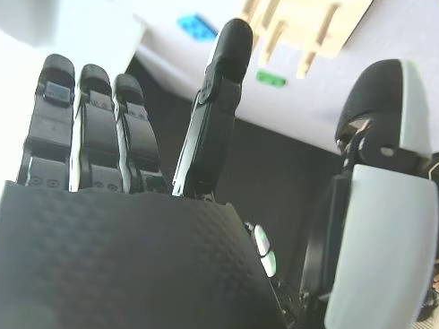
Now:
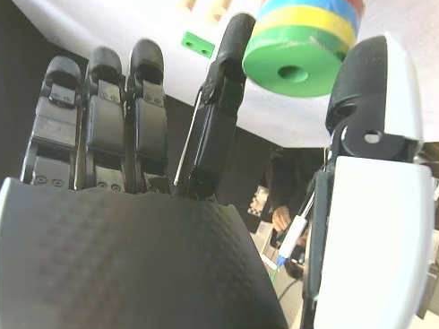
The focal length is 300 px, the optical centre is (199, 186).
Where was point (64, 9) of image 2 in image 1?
[176, 65]
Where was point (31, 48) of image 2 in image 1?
[152, 96]
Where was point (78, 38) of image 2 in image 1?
[184, 85]
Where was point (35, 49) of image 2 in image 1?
[154, 96]
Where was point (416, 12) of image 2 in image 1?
[404, 35]
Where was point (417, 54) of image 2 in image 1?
[424, 63]
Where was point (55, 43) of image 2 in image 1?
[168, 91]
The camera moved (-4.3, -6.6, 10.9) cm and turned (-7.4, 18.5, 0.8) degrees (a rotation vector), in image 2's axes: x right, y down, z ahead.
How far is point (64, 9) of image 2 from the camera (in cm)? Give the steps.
Match in image 1: (176, 65)
Lens distortion: small
Corrected for the turn = (176, 65) rotated by (7.4, -18.5, -0.8) degrees = (65, 5)
Disparity in y = 5 − 9 = -4 px, too small to triangulate
Estimated depth ≈ 43.0 cm
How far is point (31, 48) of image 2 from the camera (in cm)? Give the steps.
Match in image 1: (152, 96)
Lens distortion: small
Corrected for the turn = (152, 96) rotated by (7.4, -18.5, -0.8) degrees = (36, 39)
Disparity in y = 39 − 48 = -9 px, too small to triangulate
Estimated depth ≈ 59.7 cm
